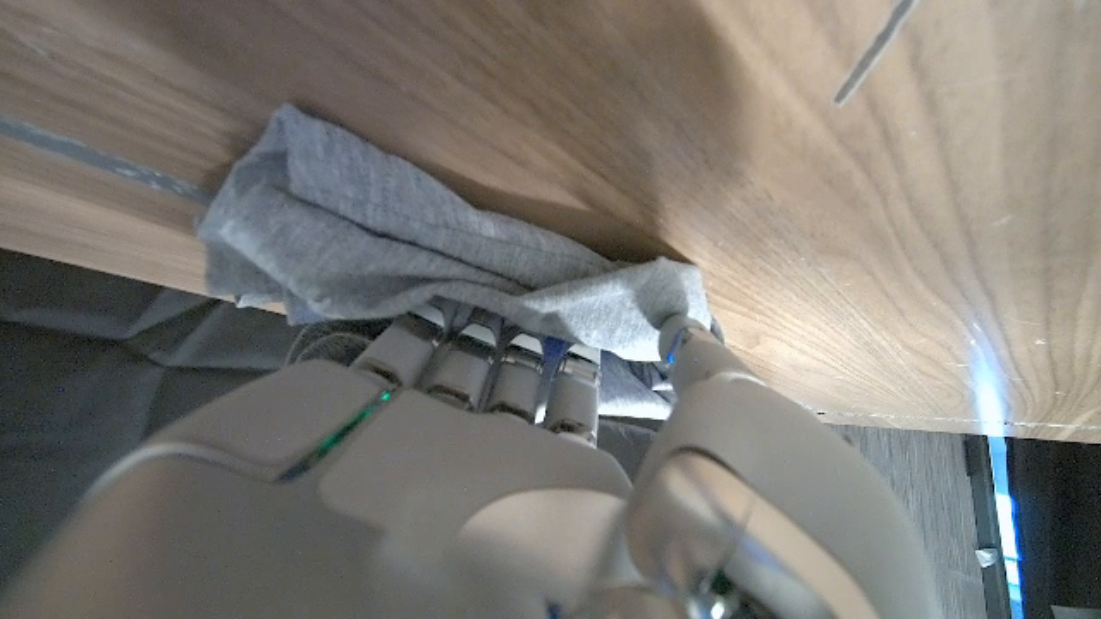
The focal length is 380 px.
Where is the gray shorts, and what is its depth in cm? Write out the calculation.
Pixel: (430, 258)
Edges: (220, 187), (653, 361)
Size in pixels = √((653 - 220)² + (361 - 187)²) = 467 px
Physical size ≈ 13.1 cm
Depth = focal length × physical size / size in pixels = 380 × 13.1 / 467 = 10.7 cm
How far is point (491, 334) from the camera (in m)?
0.113
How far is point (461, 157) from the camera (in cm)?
9.8
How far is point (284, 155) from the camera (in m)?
0.088
